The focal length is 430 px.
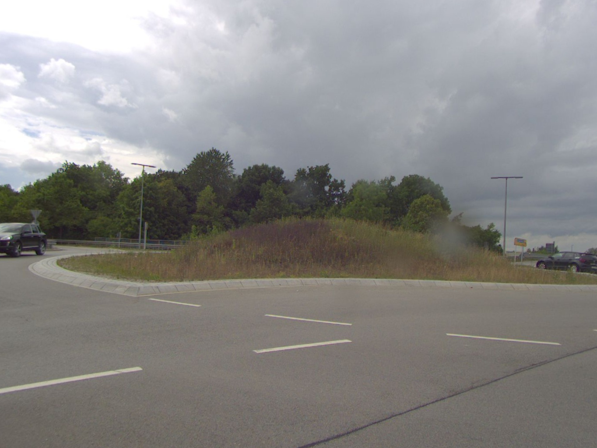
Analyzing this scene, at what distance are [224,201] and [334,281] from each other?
5744cm

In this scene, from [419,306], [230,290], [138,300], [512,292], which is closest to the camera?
[138,300]

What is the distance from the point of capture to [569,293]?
13.7 meters

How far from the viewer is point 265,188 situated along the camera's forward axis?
54.3m

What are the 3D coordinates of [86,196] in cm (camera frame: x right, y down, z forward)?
(-3504, -439, 6823)

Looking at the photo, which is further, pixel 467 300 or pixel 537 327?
pixel 467 300

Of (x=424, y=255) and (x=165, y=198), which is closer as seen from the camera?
(x=424, y=255)

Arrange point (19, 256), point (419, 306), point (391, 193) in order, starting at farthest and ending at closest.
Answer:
point (391, 193) → point (19, 256) → point (419, 306)

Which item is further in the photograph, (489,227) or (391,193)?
(489,227)

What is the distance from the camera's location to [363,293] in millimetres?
11289

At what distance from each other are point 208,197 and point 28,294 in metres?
54.2

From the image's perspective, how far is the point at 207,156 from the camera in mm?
69233

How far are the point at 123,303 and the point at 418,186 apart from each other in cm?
7111

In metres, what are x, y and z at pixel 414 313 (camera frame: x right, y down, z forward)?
(2.24, 1.68, 8.69)

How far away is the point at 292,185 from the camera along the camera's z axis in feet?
235

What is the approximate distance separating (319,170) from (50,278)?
62.4 meters

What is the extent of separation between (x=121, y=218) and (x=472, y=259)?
155 ft

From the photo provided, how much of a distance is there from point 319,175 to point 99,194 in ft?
120

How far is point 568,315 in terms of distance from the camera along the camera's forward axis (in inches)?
373

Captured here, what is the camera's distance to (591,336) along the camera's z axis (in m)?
7.51

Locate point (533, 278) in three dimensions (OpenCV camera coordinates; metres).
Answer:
(9.08, 2.04, 17.86)

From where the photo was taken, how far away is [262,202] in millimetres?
55712

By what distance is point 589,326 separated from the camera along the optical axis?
328 inches
